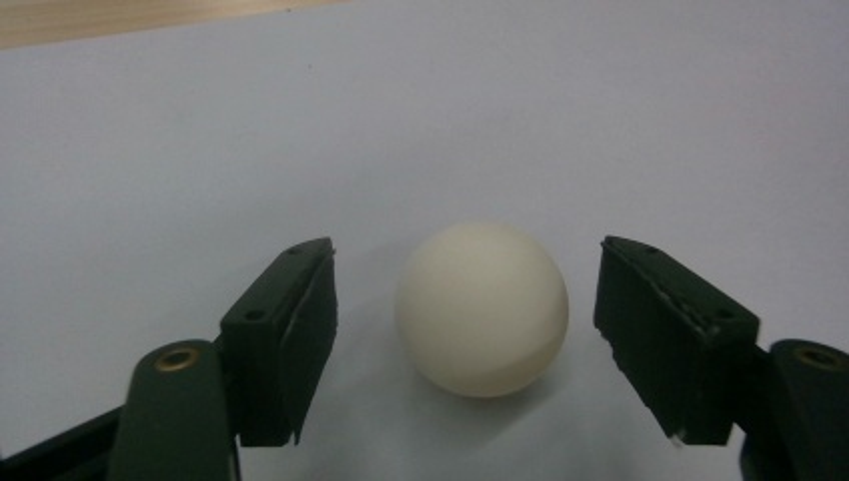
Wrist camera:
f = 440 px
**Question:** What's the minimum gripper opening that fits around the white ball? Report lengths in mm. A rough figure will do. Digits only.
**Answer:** 37

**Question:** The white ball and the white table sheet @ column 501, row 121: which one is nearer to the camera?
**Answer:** white ball

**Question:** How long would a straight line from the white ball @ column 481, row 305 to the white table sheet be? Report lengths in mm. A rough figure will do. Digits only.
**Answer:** 107

